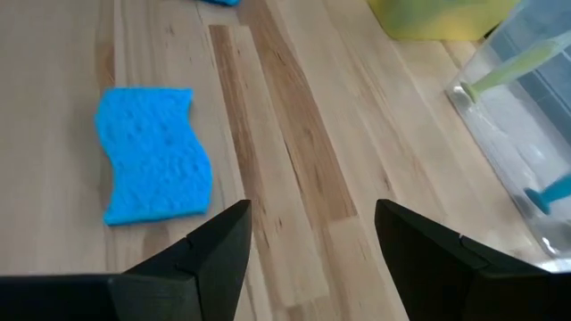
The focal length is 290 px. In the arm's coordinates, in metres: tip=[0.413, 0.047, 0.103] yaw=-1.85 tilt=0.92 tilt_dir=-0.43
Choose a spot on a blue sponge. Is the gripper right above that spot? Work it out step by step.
Blue sponge: at (157, 152)
Spot straight below the gripper: (275, 267)
Error right in the picture ≈ -0.092 m
Error up in the picture ≈ 0.070 m
Picture right, in the arm's axes = (cos(yaw), sin(yaw)) = (cos(-1.85), sin(-1.85)) = (-0.276, -0.961)
Picture up, in the arm's axes = (-sin(yaw), cos(yaw)) = (0.961, -0.276)
Move = error right * picture right + error up * picture up = -0.092 * (-0.276, -0.961) + 0.070 * (0.961, -0.276) = (0.093, 0.069) m
Target = tip + move = (0.413, 0.047) + (0.093, 0.069) = (0.506, 0.116) m
Length of the move = sqrt(0.093^2 + 0.069^2) = 0.116 m
Lined up (within 0.02 m)? 0.116 >= 0.02, so no
